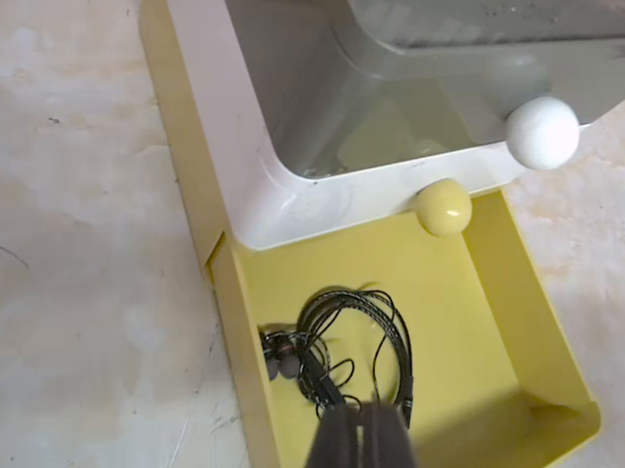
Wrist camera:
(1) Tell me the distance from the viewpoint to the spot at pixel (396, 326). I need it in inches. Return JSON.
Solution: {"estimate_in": 13.1}
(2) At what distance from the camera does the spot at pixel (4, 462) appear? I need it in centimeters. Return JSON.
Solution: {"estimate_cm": 25.3}
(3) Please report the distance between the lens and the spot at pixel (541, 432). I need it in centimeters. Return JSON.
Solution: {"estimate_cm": 33.4}
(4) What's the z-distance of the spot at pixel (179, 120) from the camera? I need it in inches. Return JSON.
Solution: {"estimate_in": 11.5}
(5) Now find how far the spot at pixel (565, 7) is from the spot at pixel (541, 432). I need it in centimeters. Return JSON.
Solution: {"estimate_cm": 26.1}
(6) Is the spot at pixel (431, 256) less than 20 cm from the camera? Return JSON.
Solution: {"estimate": false}
